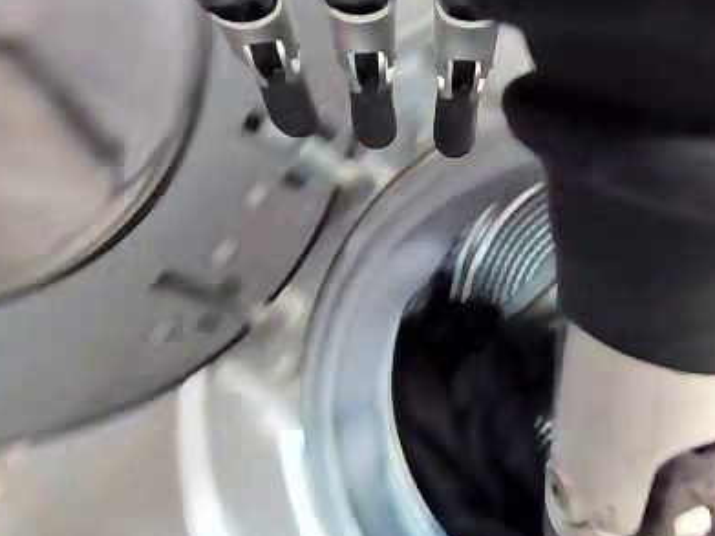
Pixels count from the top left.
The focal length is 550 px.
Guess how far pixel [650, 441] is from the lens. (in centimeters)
7.1 centimeters.
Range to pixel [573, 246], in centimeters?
6.3 centimeters.
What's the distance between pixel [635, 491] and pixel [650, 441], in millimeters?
11 millimeters.
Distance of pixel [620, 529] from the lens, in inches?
3.3 inches.
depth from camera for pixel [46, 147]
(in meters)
0.220 meters.
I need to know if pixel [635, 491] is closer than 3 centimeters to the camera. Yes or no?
No.
